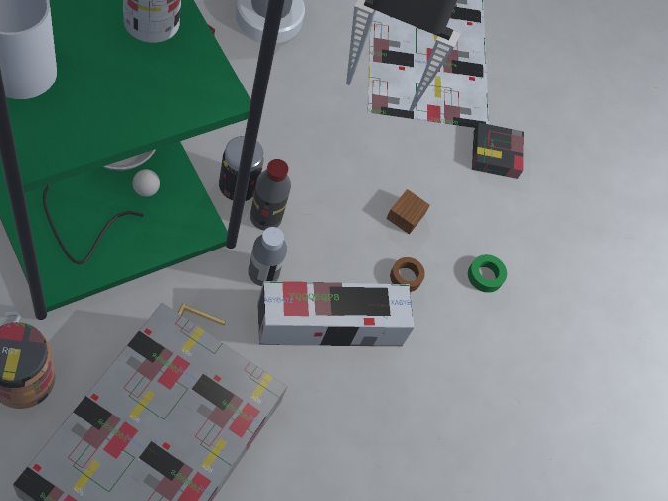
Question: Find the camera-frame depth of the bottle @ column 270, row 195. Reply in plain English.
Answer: 1.35 m or so.

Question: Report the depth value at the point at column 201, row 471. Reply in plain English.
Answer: 1.18 m or so.

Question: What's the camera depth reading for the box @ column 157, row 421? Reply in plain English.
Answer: It's roughly 1.20 m from the lens.

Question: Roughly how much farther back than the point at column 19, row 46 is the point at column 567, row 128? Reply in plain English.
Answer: It's 0.65 m farther away.

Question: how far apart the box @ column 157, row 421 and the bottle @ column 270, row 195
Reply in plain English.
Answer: It's about 0.36 m.

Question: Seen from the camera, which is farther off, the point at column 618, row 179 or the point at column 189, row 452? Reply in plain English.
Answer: I'd go with the point at column 618, row 179.

